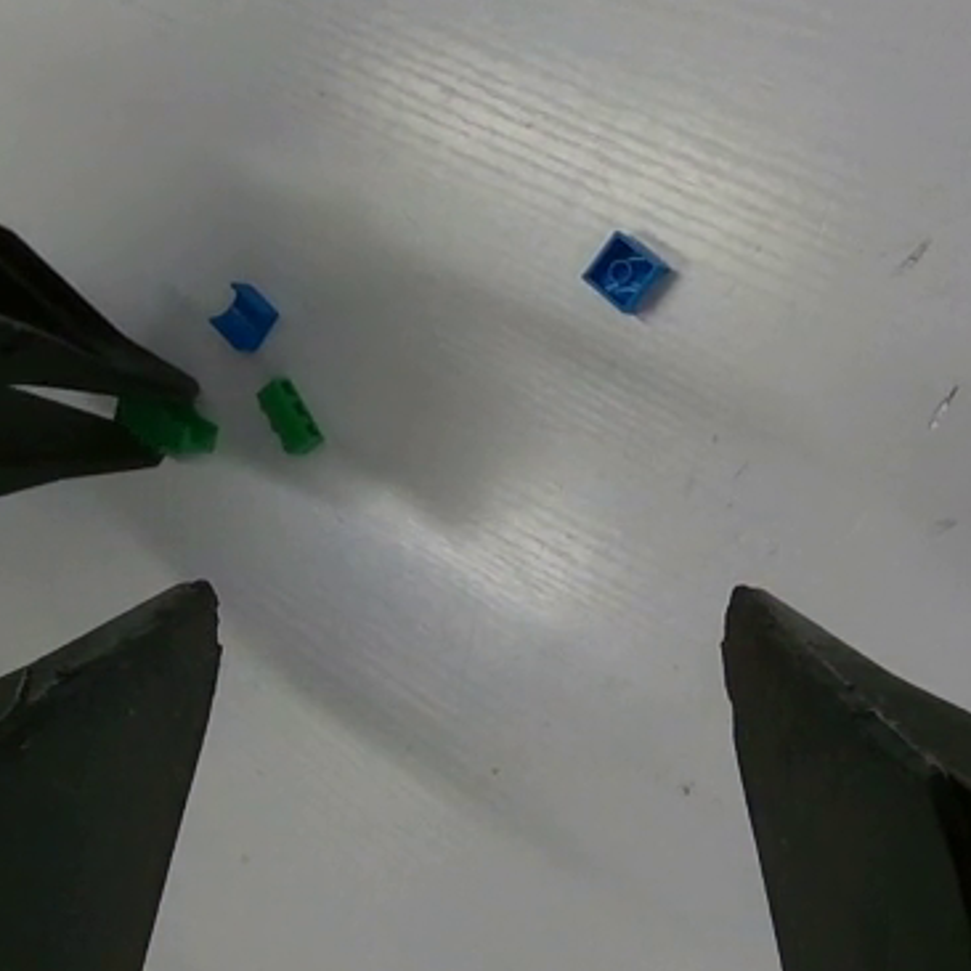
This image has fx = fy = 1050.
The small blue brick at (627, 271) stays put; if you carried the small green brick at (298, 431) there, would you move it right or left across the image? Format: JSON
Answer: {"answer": "right"}
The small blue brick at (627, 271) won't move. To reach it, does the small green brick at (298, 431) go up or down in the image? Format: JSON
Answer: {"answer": "up"}
